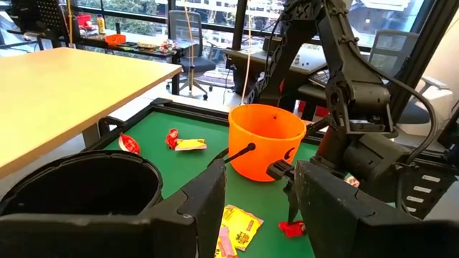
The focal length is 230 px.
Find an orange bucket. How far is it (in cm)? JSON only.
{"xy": [265, 125], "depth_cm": 61.8}
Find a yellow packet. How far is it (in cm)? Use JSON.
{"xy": [242, 223], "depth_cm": 42.9}
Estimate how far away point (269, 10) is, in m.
2.968
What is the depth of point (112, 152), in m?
0.369
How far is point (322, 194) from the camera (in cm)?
7.5
